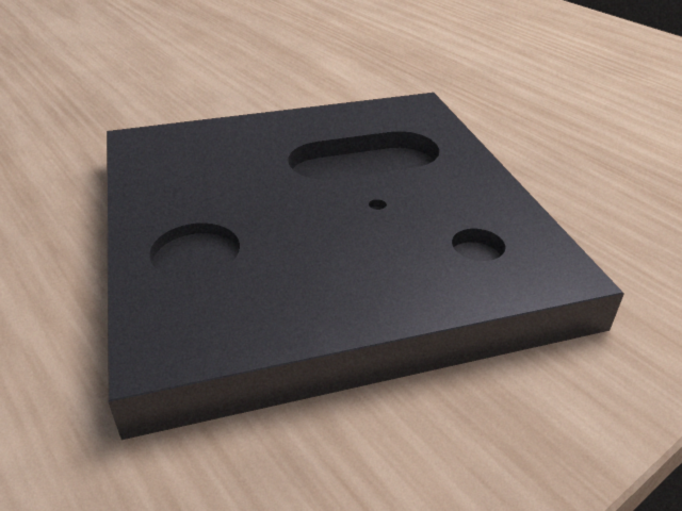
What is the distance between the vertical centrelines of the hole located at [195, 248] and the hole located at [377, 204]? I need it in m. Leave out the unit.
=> 0.092
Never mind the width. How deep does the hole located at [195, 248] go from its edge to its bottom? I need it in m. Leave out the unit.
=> 0.006
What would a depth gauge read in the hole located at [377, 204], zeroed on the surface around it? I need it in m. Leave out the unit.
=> 0.004
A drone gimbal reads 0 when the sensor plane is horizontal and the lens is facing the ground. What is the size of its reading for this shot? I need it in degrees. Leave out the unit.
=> 51
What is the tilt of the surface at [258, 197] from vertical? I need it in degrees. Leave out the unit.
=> 90
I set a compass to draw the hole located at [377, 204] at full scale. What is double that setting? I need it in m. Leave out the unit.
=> 0.009
